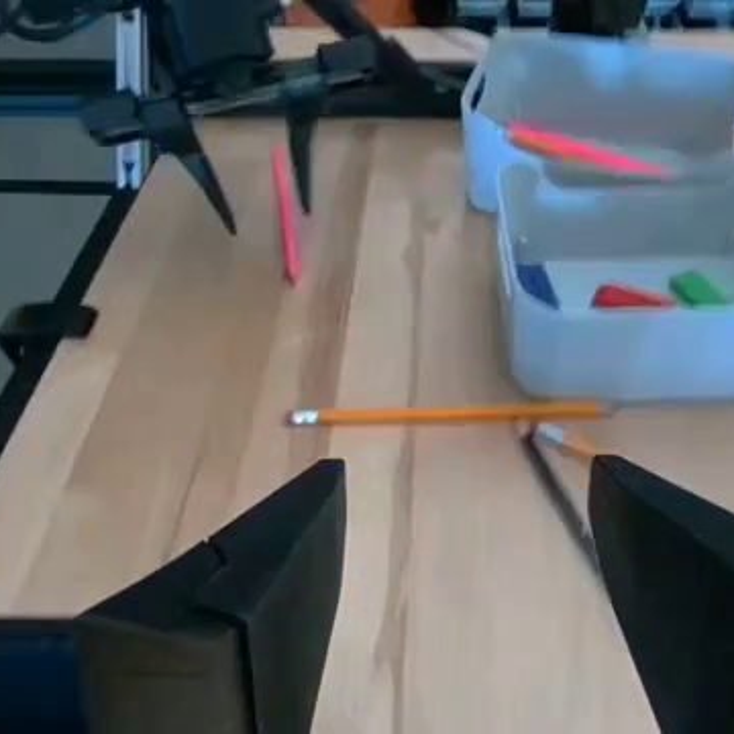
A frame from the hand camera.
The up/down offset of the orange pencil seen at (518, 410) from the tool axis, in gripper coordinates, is 10 centimetres down.
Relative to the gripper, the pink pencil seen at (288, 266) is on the left.
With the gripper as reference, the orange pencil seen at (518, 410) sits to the right.
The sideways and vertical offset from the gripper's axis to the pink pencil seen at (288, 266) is 9 centimetres left and 4 centimetres down.
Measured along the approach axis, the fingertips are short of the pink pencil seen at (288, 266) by 36 centimetres.
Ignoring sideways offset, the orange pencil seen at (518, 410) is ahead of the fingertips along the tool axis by 25 centimetres.
